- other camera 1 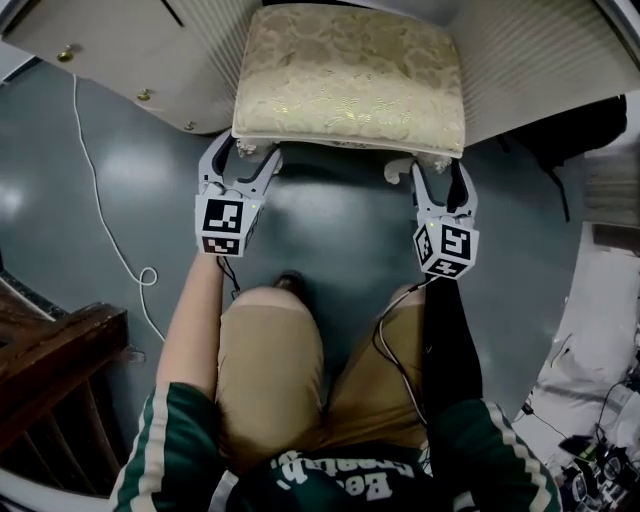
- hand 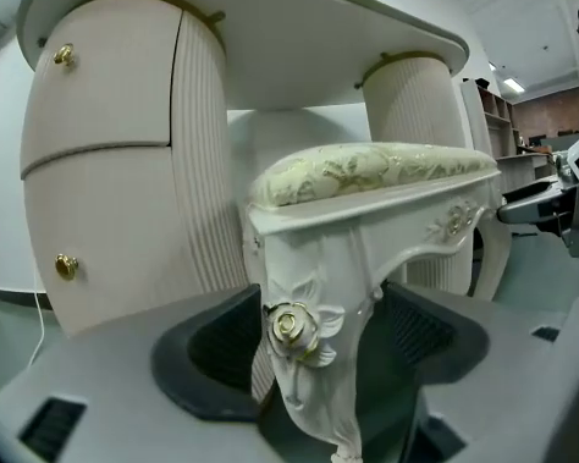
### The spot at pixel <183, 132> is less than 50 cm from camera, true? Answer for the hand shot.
yes

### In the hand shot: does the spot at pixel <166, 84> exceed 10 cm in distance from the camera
yes

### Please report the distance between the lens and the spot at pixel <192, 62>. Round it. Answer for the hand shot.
19 cm

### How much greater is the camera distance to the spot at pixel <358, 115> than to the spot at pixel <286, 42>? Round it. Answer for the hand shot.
42 cm

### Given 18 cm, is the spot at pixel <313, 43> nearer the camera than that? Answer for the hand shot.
no

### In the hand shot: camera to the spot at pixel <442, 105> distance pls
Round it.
29 cm

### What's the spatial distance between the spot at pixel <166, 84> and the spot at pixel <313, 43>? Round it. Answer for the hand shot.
32 cm

